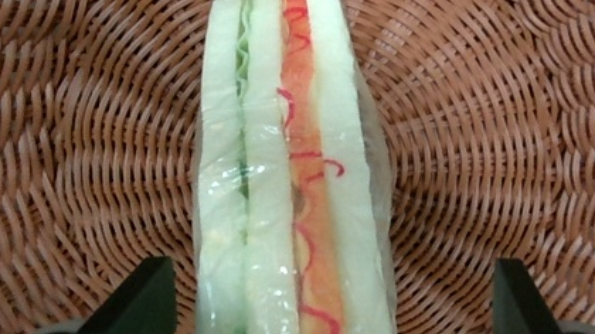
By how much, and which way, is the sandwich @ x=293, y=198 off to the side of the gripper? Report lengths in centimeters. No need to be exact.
1 centimeter left
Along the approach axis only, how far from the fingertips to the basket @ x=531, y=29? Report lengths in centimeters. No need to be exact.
8 centimeters
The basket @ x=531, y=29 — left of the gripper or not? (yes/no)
No
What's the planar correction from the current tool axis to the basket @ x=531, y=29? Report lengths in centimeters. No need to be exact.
Right: 8 centimeters and up: 7 centimeters
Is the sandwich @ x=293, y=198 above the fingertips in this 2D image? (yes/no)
Yes
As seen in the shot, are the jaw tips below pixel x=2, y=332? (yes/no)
No
